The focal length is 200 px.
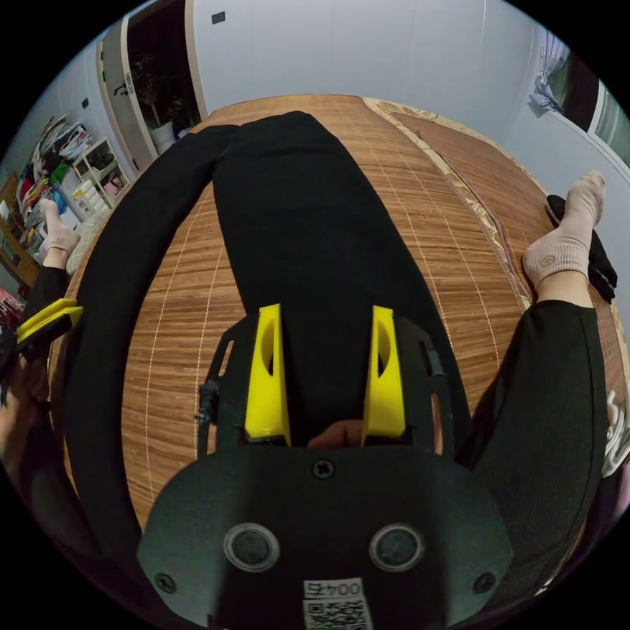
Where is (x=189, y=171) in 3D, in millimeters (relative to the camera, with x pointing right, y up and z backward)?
(-276, 306, -322)

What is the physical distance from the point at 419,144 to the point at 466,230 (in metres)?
0.417

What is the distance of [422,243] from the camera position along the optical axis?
26.1cm

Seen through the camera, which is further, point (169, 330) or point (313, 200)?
point (313, 200)

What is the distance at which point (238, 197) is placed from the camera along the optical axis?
0.298 meters

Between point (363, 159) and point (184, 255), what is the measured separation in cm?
41.6

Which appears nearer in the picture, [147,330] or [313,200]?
[147,330]

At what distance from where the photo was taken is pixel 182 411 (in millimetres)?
177

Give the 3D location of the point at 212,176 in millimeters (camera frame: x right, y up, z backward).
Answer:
(-230, 302, -350)

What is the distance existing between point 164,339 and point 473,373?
14.73 inches

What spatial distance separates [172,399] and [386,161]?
0.579 metres

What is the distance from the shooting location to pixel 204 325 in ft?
0.714

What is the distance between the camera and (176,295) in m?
0.234

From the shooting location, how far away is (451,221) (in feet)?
0.924

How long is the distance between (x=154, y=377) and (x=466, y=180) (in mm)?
733

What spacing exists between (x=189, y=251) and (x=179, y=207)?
11.7 cm

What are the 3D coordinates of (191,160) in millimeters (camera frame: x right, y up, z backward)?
(-296, 358, -339)

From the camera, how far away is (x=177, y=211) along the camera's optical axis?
28.7cm

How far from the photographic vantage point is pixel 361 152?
385mm

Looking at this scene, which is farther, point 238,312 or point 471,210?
point 471,210

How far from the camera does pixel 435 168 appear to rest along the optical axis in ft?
1.210
